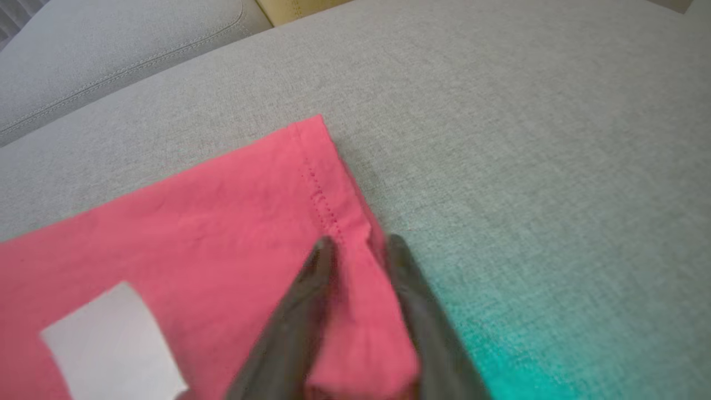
The spot at pixel (303, 104) appears at a camera distance of 156 mm.
The spot at pixel (200, 163) appears at a camera distance of 129 mm.
The spot at pixel (551, 301) appears at a camera distance of 87 mm.
The spot at pixel (187, 180) appears at a camera distance of 124 mm.
The spot at pixel (334, 30) appears at a camera distance of 215 mm.
The spot at pixel (654, 63) appears at a camera distance of 143 mm.
